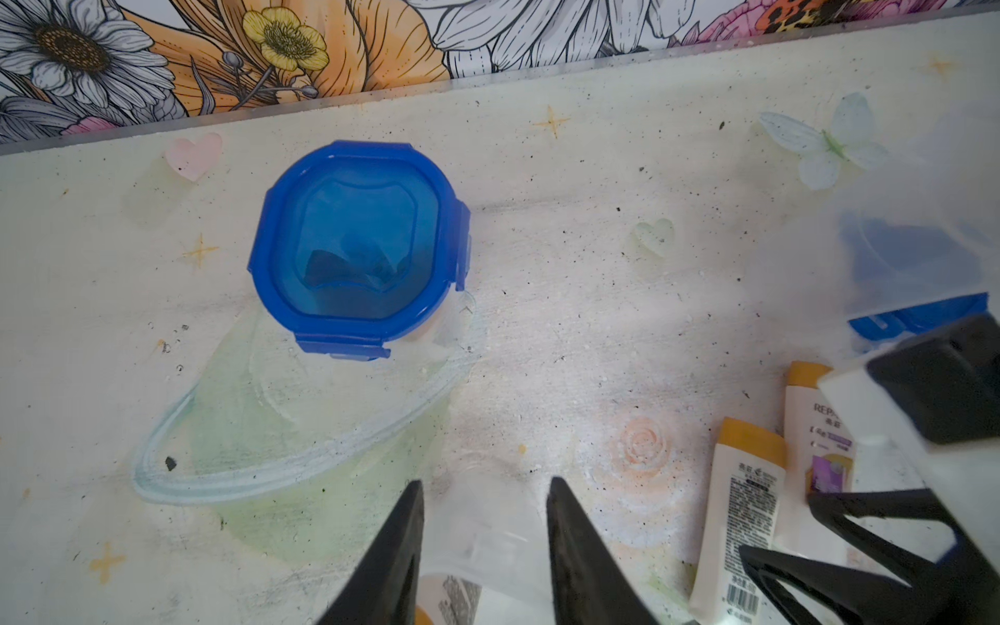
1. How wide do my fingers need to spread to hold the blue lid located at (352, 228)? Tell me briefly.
Approximately 84 mm.
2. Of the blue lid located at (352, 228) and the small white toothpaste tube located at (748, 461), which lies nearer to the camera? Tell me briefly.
The closer one is the blue lid.
